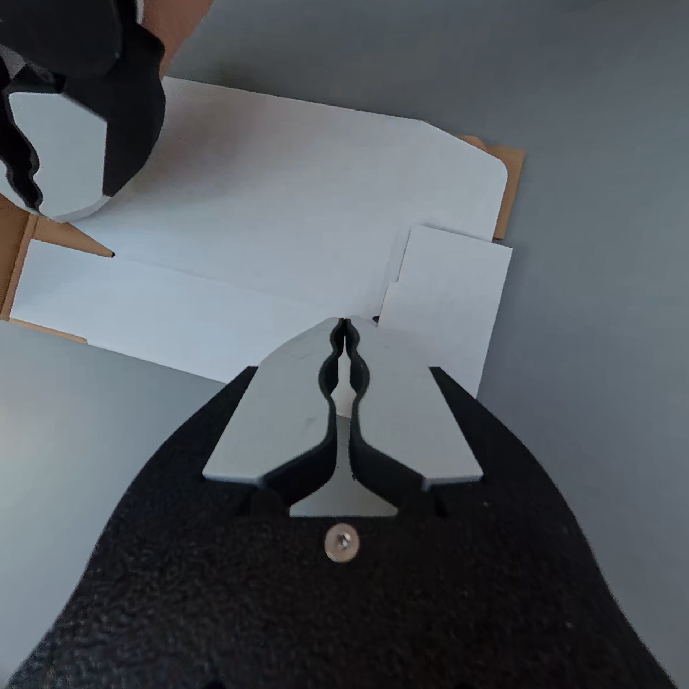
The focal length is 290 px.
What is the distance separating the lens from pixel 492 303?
144 millimetres

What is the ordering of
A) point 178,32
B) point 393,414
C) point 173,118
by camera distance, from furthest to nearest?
point 173,118 → point 178,32 → point 393,414

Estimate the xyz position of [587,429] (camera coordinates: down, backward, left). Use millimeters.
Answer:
(40, -137, -115)

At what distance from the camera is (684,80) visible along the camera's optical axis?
142 millimetres

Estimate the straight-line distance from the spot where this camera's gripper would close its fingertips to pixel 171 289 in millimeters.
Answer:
98

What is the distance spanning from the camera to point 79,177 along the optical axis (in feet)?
0.407

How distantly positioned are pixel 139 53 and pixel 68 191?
0.078 m

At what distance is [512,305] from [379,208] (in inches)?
3.31

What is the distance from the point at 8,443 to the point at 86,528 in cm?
6.7

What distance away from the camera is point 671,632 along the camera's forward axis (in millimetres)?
129

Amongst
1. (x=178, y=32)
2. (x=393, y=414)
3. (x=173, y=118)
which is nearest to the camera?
(x=393, y=414)

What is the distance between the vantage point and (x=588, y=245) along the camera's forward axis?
5.57 inches

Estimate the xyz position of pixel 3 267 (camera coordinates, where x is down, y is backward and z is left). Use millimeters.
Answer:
(-43, -162, 191)

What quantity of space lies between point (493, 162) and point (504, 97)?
3.5 centimetres

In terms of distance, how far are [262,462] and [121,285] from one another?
155 millimetres

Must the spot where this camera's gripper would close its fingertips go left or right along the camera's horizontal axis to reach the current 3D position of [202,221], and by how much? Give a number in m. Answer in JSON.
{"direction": "left", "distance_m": 0.078}

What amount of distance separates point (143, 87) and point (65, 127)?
38mm

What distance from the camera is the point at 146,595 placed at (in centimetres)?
4.3

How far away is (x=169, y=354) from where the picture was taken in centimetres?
15.7

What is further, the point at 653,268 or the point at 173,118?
the point at 173,118

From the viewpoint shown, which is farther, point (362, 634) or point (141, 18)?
point (141, 18)

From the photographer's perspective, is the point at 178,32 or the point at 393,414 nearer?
the point at 393,414

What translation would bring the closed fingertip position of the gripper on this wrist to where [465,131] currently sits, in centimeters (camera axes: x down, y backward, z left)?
(-10.0, -0.7, -6.3)

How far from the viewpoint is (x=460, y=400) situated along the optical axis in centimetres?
8.2

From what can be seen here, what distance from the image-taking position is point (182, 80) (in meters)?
0.165

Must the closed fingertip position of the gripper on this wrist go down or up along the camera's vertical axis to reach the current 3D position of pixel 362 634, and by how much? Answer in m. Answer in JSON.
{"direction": "down", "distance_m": 0.051}

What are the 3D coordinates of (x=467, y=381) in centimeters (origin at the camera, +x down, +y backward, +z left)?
(1.8, -14.3, -6.1)
